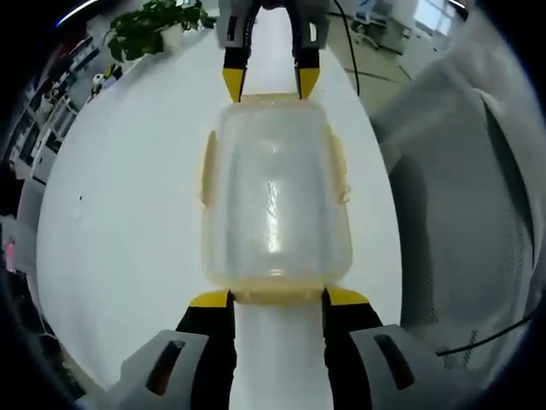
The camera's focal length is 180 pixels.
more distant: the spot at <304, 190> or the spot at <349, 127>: the spot at <349, 127>
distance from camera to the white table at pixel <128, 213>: 206 mm
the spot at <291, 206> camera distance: 186 mm
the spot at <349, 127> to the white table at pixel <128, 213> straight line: 363 mm
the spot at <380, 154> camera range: 230 mm
